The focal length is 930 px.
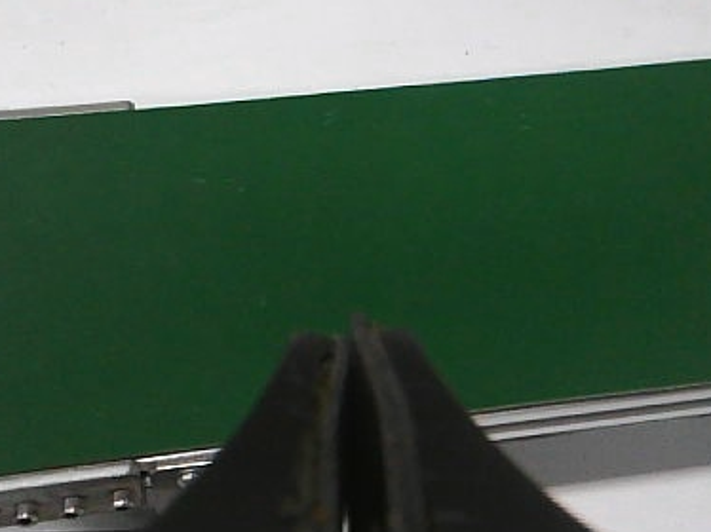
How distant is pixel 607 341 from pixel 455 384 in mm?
56

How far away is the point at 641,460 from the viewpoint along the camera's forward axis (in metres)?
0.366

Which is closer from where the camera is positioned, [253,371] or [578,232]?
[253,371]

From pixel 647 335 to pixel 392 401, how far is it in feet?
0.829

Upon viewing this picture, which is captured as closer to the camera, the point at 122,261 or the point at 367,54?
the point at 122,261

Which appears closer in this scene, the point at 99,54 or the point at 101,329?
the point at 101,329

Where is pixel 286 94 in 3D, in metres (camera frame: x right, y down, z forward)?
(-0.036, -0.090, 0.480)

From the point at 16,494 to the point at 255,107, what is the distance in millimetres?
173

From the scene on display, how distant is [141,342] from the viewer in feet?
1.048

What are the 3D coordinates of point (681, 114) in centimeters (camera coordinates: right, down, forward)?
(13.6, -6.3, 38.8)

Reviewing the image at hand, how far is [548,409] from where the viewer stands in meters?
0.313

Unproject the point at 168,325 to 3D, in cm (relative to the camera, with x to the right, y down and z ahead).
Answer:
(-6.5, 2.0, 32.4)

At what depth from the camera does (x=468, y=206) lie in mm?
357

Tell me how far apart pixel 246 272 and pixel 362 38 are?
0.705 ft

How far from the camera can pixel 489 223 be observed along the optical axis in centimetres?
35.3

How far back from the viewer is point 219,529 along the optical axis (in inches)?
2.84

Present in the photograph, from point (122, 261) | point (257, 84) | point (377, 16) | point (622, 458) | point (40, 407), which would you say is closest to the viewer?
point (40, 407)

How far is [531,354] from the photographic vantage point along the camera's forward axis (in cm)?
32.2

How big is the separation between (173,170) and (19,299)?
0.247ft

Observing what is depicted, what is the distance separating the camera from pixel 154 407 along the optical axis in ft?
1.005

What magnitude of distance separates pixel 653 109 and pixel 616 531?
168 mm

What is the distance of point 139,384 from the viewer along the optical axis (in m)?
0.311

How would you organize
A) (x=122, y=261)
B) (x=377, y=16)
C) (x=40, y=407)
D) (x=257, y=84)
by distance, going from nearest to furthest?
(x=40, y=407), (x=122, y=261), (x=257, y=84), (x=377, y=16)
